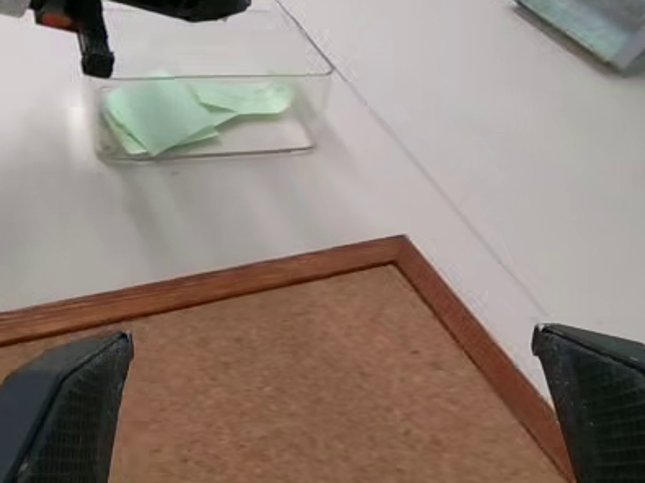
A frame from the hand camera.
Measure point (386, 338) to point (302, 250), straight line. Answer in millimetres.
76 mm

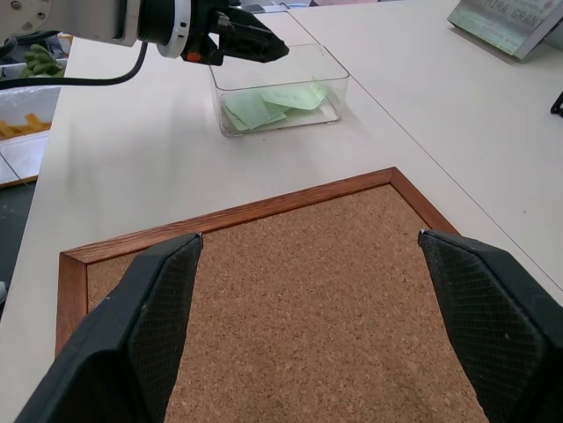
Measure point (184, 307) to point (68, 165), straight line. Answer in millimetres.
306 mm

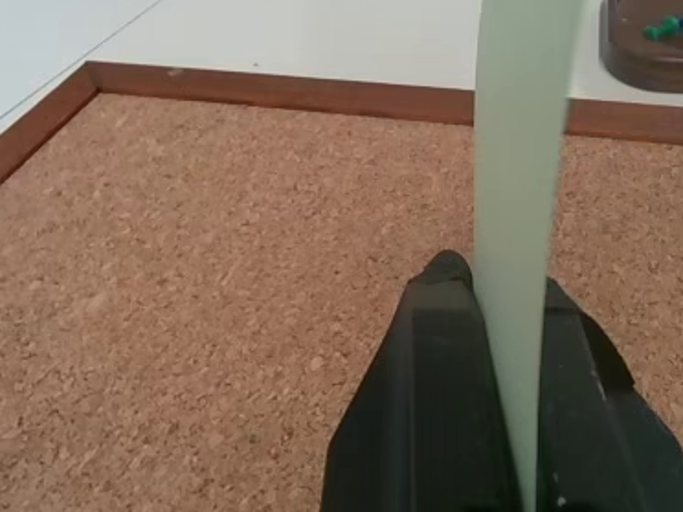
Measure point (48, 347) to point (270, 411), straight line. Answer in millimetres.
62 mm

